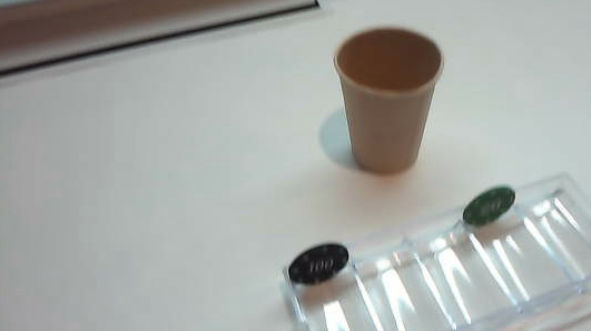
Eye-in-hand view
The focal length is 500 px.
Relative to the green chip, the cup is on the left in the image.
Looking at the image, the cup is positioned relative to the green chip in this vertical direction: up.
